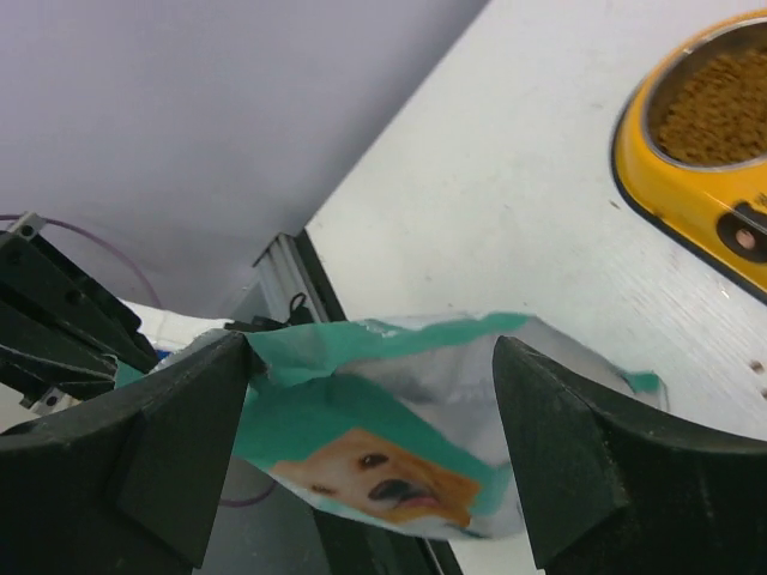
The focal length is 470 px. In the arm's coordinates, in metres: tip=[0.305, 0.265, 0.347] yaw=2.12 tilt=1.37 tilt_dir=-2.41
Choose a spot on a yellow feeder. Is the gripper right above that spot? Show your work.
Yellow feeder: pixel (710, 209)
Where the gripper would land: (653, 442)
Offset right in the picture ≈ 0.089 m
Offset up in the picture ≈ 0.171 m
Picture right, in the arm's axes = (cos(yaw), sin(yaw)) = (cos(2.12), sin(2.12)) = (-0.522, 0.853)
Picture up, in the arm's axes = (-sin(yaw), cos(yaw)) = (-0.853, -0.522)
Move = offset right × picture right + offset up × picture up = 0.089 × (-0.522, 0.853) + 0.171 × (-0.853, -0.522) = (-0.192, -0.013) m
Target = tip + move = (0.305, 0.265) + (-0.192, -0.013) = (0.113, 0.252) m
Length of the move = √((-0.192)² + (-0.013)²) = 0.192 m
Lined up (within 0.02 m)? 0.192 ≥ 0.02, so no
